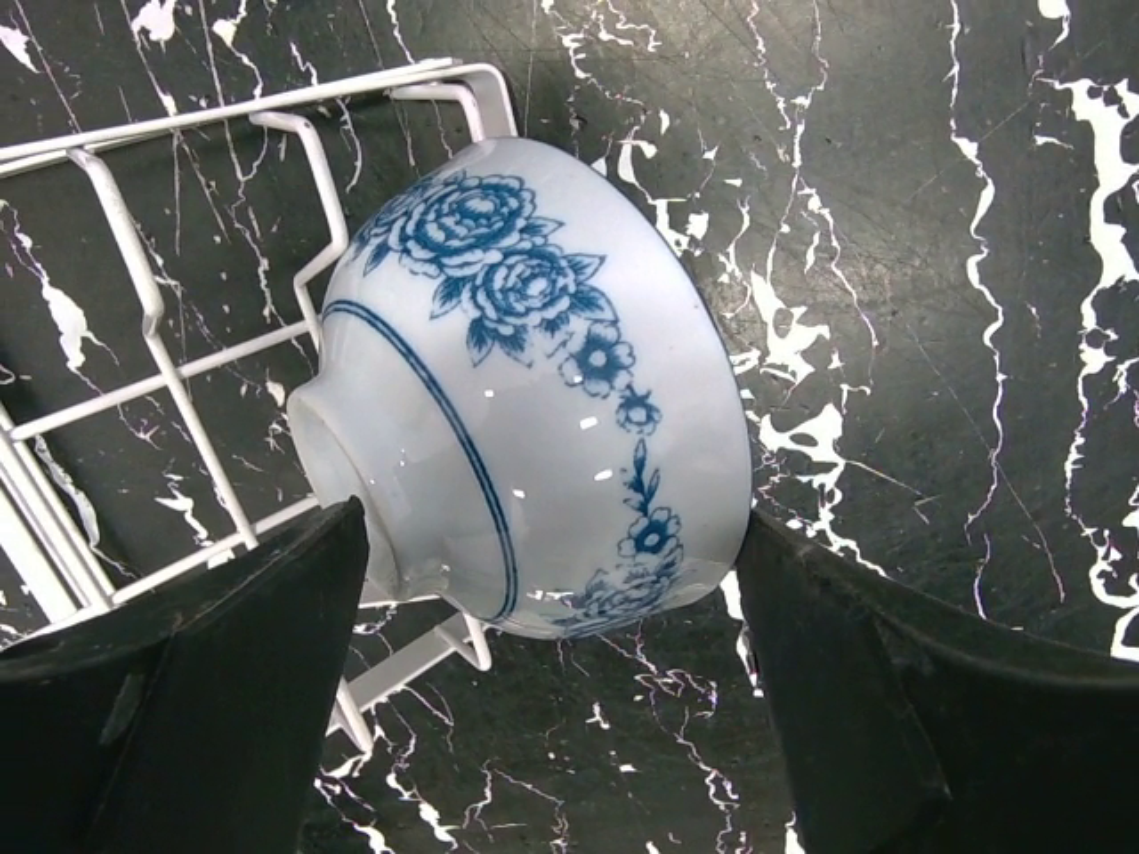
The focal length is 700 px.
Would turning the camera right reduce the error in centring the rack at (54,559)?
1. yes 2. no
2
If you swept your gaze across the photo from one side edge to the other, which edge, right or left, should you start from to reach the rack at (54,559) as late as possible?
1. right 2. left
1
